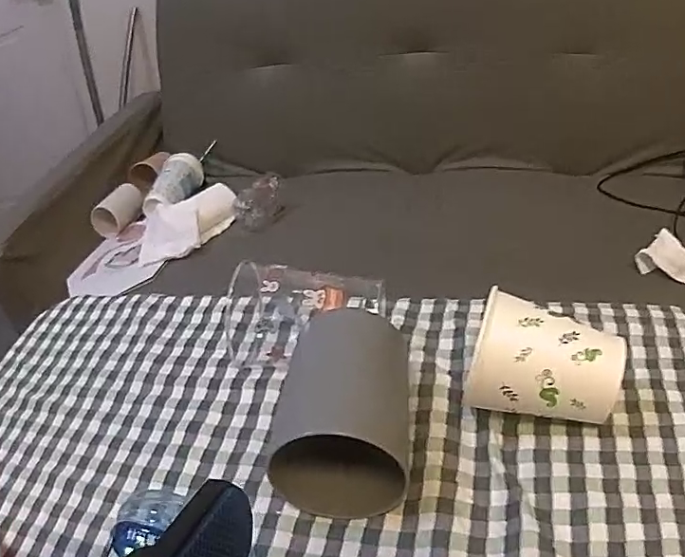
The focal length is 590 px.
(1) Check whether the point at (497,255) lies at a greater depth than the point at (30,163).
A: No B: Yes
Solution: A
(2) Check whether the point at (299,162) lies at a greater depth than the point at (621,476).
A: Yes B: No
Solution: A
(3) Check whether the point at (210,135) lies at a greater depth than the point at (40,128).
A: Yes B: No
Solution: B
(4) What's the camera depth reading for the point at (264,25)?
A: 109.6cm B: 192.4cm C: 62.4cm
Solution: A
